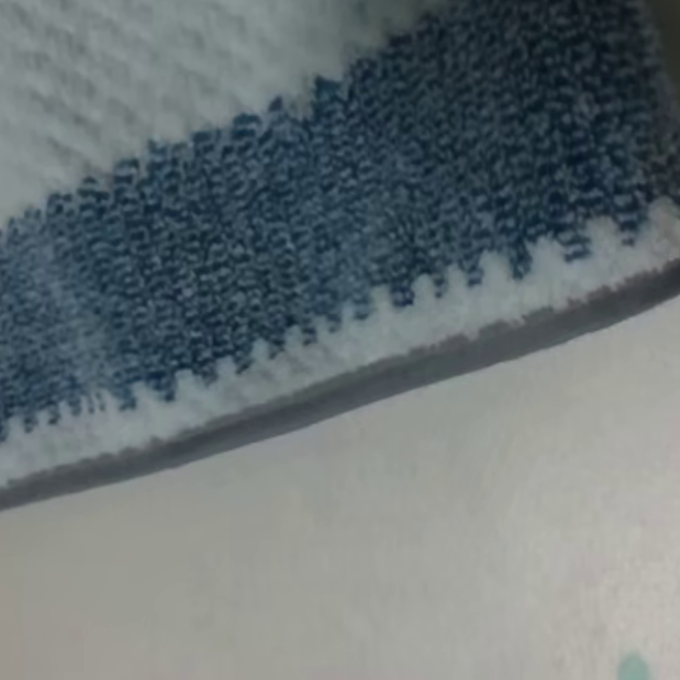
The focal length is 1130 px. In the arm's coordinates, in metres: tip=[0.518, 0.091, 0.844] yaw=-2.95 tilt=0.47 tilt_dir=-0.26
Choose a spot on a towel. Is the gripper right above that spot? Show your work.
Towel: pixel (135, 154)
Going straight down, the gripper lands at: (556, 352)
Error right in the picture ≈ -0.082 m
Error up in the picture ≈ 0.036 m
Picture right, in the arm's axes = (cos(yaw), sin(yaw)) = (cos(-2.95), sin(-2.95)) = (-0.982, -0.190)
Picture up, in the arm's axes = (-sin(yaw), cos(yaw)) = (0.190, -0.982)
Move = error right × picture right + error up × picture up = -0.082 × (-0.982, -0.190) + 0.036 × (0.190, -0.982) = (0.087, -0.020) m
Target = tip + move = (0.518, 0.091) + (0.087, -0.020) = (0.605, 0.071) m
Length of the move = √(0.087² + (-0.020)²) = 0.089 m
Lined up (within 0.02 m)? 0.089 ≥ 0.02, so no
